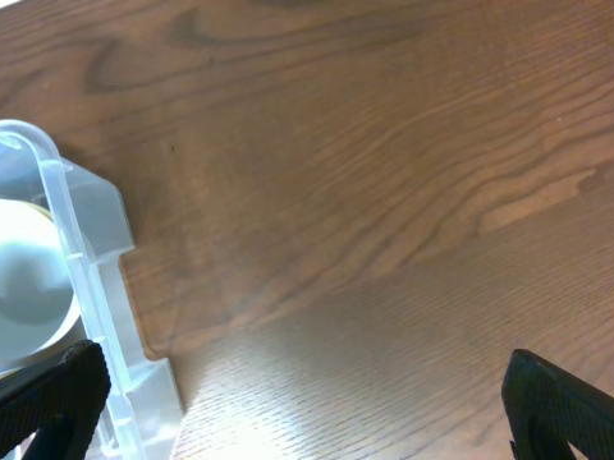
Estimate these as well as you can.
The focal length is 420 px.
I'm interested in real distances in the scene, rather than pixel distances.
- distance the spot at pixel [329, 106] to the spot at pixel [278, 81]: 2.0 inches
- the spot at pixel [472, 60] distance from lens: 14.9 inches
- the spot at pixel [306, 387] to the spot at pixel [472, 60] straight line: 13.1 inches
